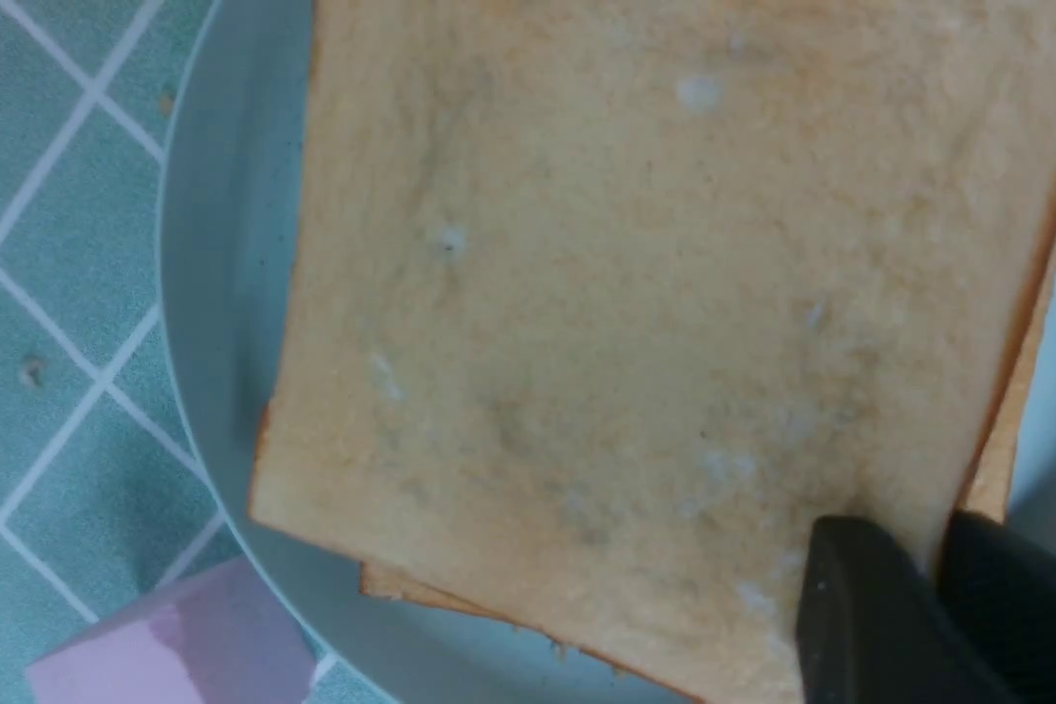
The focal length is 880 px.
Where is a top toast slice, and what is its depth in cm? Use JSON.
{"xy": [630, 323], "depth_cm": 11.7}
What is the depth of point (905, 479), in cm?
11.0
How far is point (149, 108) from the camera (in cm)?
18.7
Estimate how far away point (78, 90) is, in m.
0.19
